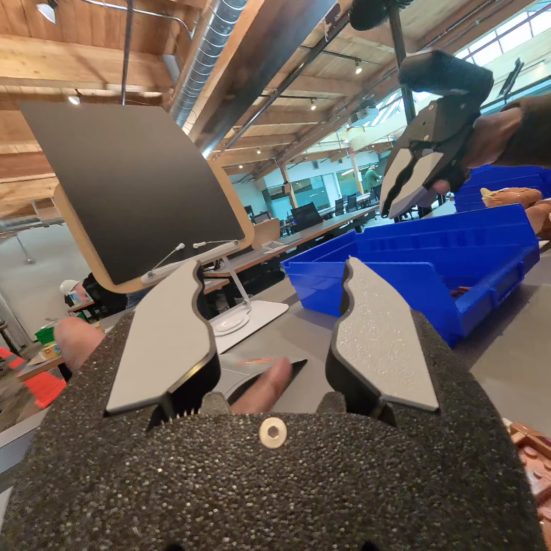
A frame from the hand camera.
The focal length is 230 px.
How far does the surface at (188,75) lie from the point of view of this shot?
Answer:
241.9cm.
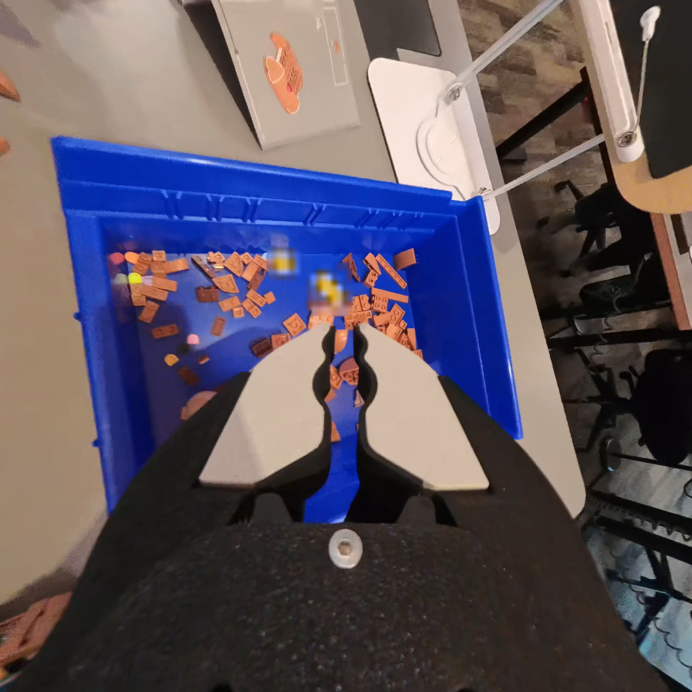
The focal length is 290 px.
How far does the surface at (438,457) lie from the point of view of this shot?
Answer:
7.0cm.
